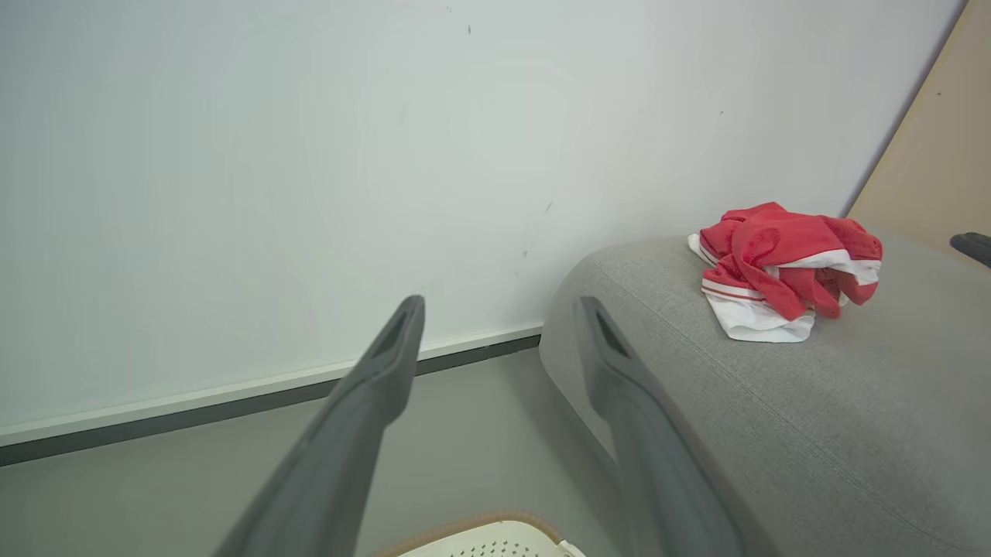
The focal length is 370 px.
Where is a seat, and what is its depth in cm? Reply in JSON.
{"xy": [814, 418], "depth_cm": 35.4}
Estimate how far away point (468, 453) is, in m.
0.62
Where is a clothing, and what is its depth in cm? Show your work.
Position in the image: (782, 267)
Opposite edges: (712, 308), (854, 221)
Apparent span = sqrt((854 - 712)**2 + (308 - 221)**2) = 167 px
Actual span ~ 20.0 cm
Depth = focal length * actual span / apparent span = 370 * 20.0 / 167 = 44.3 cm
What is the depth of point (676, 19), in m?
0.58
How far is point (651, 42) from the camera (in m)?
0.58
